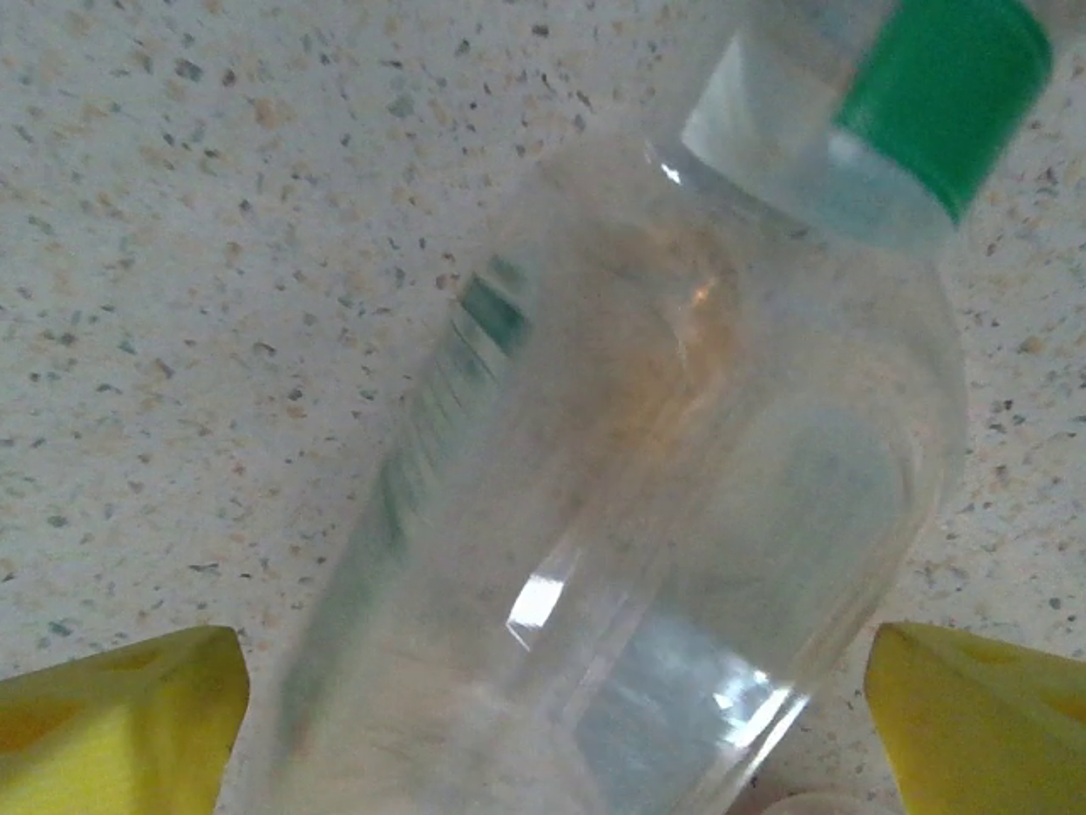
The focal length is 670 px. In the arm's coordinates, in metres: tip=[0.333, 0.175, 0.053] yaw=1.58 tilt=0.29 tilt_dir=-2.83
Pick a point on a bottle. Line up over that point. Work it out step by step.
Bottle: pixel (657, 484)
Going straight down, the gripper lands at: (572, 549)
Error right in the image ≈ 0.016 m
Error up in the image ≈ 0.014 m
Image right, in the arm's axes = (cos(yaw), sin(yaw)) = (cos(1.58), sin(1.58)) = (-0.009, 1.000)
Image up, in the arm's axes = (-sin(yaw), cos(yaw)) = (-1.000, -0.009)
Move = error right × image right + error up × image up = 0.016 × (-0.009, 1.000) + 0.014 × (-1.000, -0.009) = (-0.014, 0.016) m
Goal = tip + move = (0.333, 0.175) + (-0.014, 0.016) = (0.319, 0.191) m
Length of the move = √((-0.014)² + 0.016²) = 0.021 m
Lined up before the move (within 0.02 m)? 0.021 ≥ 0.02, so no
